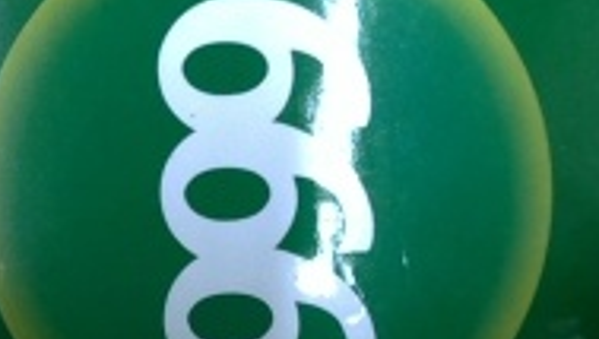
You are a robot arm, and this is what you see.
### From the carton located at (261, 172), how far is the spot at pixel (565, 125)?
0.03 m.

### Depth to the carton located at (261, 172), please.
0.07 m.

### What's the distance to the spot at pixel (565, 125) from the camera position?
0.08 m.

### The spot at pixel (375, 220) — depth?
0.08 m.

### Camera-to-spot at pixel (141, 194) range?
0.07 m.

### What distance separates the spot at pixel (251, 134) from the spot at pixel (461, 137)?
0.02 m.

